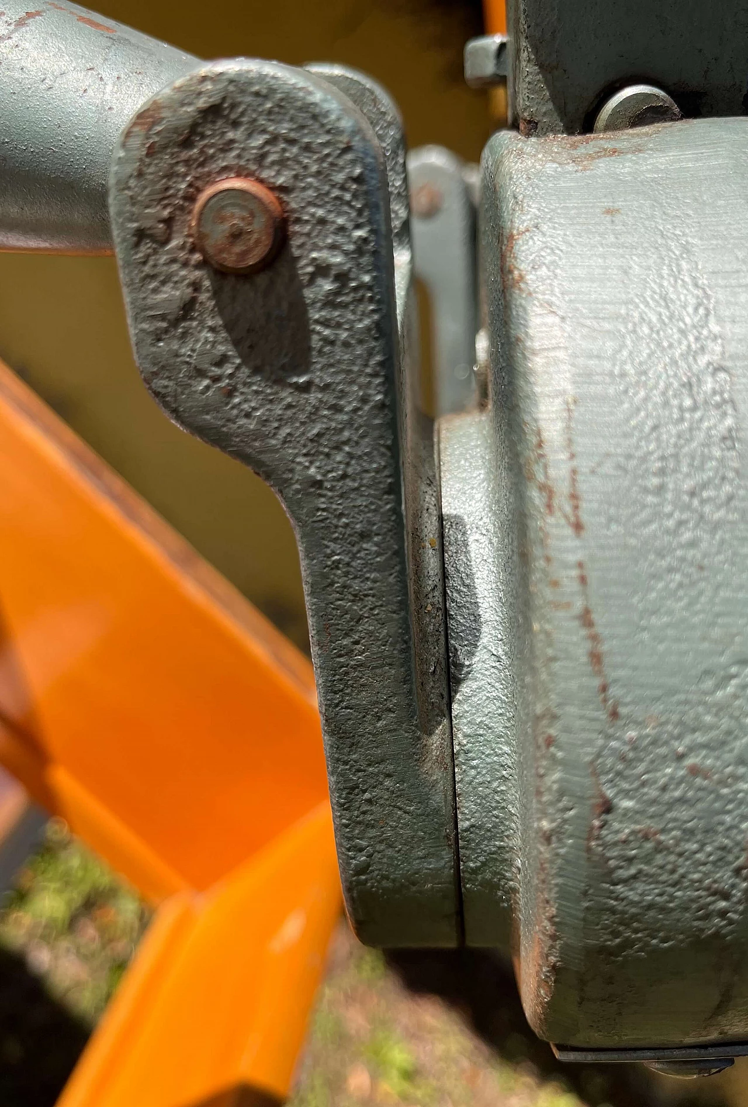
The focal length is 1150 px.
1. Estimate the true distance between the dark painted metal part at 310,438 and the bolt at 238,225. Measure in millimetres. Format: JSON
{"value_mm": 31}
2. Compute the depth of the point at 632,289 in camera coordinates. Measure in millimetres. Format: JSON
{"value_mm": 161}
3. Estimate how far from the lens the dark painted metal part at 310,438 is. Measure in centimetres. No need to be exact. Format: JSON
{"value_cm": 16}
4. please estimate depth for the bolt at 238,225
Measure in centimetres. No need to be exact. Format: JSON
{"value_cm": 15}
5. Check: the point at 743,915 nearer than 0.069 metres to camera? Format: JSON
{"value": false}
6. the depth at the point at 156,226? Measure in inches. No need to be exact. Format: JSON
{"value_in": 6}
